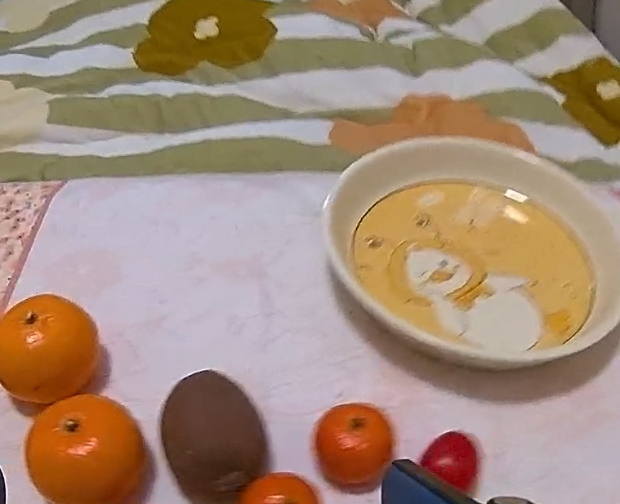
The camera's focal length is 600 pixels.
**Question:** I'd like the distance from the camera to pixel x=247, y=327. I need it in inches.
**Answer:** 13.8 inches

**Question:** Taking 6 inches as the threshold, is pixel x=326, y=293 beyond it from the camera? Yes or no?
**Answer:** Yes

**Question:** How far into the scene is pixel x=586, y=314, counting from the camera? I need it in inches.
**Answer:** 13.7 inches

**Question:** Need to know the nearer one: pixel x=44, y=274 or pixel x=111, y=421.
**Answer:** Pixel x=111, y=421

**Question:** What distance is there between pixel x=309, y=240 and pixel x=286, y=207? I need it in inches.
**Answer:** 1.5 inches

